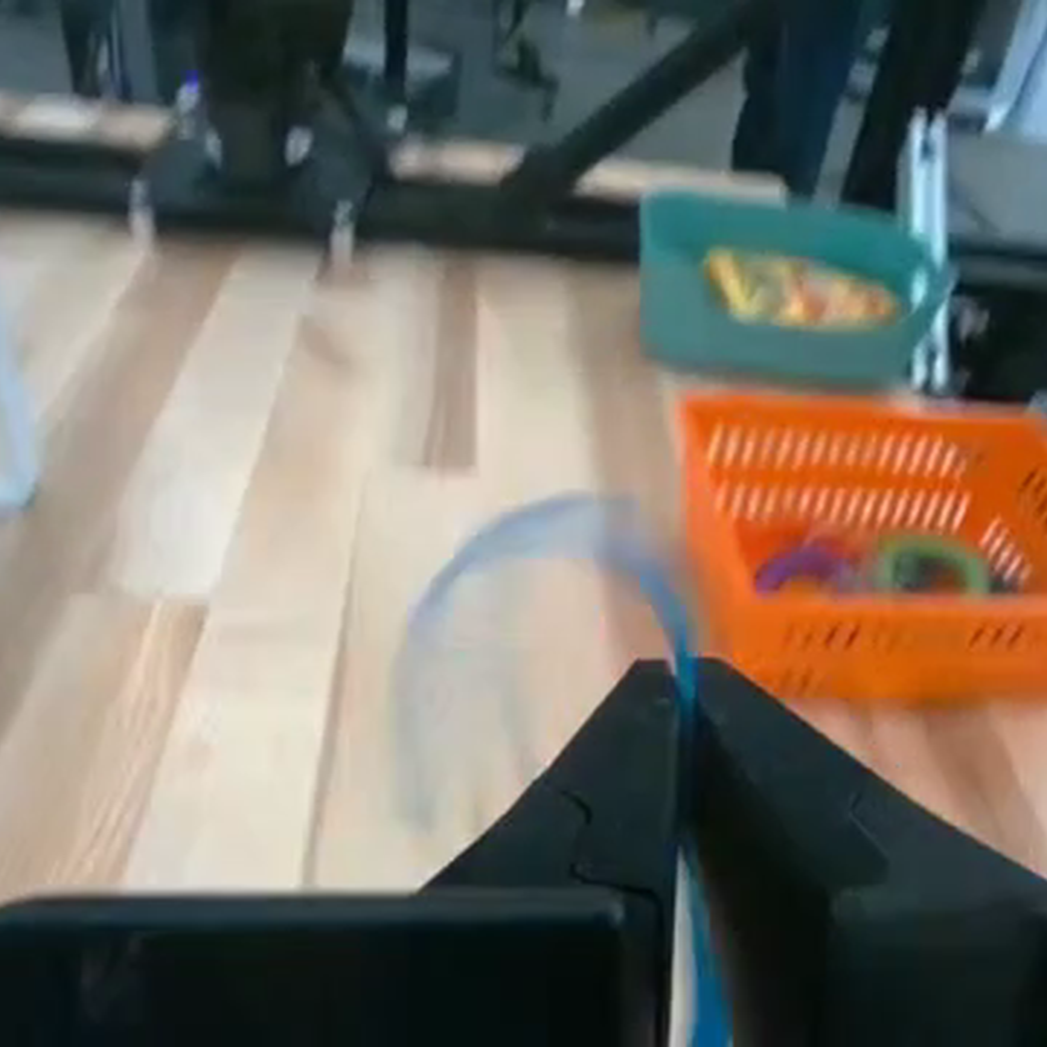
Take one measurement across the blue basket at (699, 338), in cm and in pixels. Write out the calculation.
Physical span ~ 14.8 cm
Edges: (642, 278), (937, 309)
Apparent span = sqrt((937 - 642)**2 + (309 - 278)**2) = 297 px
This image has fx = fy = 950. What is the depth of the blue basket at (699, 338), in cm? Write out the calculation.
Distance = focal length * physical span / apparent span = 950 * 14.8 / 297 = 47.3 cm
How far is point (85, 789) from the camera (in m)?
0.256
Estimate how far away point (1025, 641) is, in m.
0.299
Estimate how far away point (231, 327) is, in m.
0.458
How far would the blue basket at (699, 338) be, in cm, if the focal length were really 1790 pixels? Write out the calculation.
Distance = focal length * physical span / apparent span = 1790 * 14.8 / 297 = 89.2 cm
